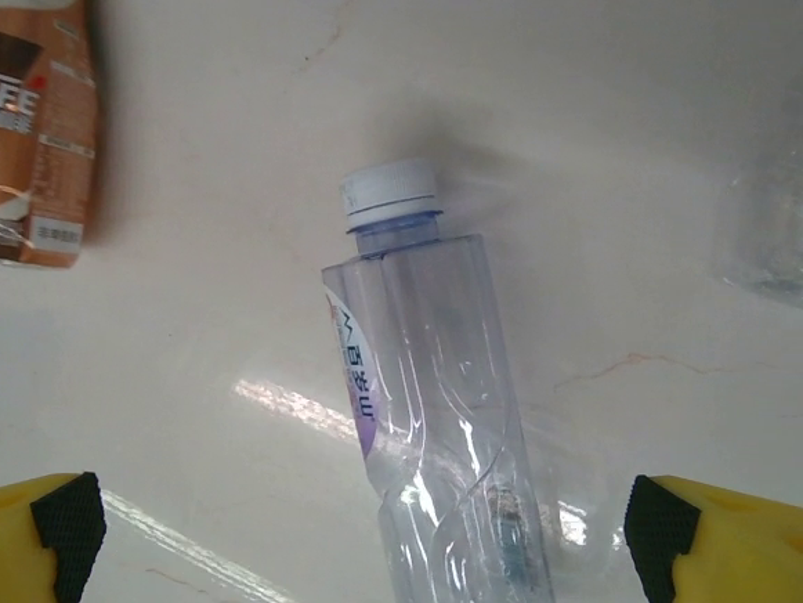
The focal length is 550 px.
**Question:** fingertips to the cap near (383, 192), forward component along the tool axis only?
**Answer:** 0.099 metres along the approach axis.

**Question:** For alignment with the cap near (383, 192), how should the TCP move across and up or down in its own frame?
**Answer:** Move 0.006 metres to the right and 0.028 metres up.

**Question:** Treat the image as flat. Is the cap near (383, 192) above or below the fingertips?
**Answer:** In the image, the cap near (383, 192) is above the fingertips.

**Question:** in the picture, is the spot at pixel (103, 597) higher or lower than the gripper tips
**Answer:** The spot at pixel (103, 597) is lower in the picture.

